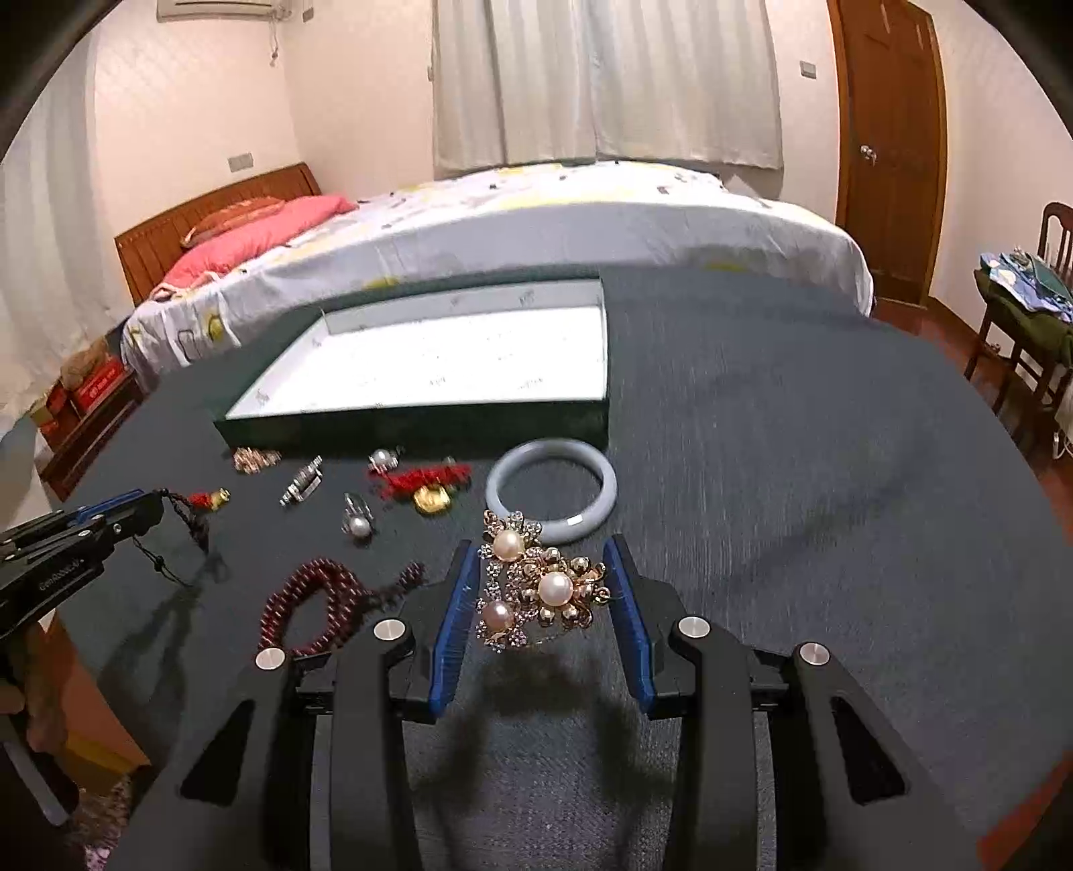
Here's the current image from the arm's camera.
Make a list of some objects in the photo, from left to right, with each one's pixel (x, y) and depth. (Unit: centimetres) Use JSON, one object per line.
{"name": "pink pillow", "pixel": [212, 259], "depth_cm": 90.3}
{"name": "gold chain jewelry", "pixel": [245, 460], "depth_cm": 26.7}
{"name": "silver hair clip", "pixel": [309, 477], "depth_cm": 24.4}
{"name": "red cord bracelet", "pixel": [349, 599], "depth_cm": 16.8}
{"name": "red cord bracelet", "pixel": [403, 485], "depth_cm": 22.3}
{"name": "bed", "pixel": [545, 221], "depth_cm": 56.0}
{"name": "pale jade bangle", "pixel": [574, 528], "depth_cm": 19.1}

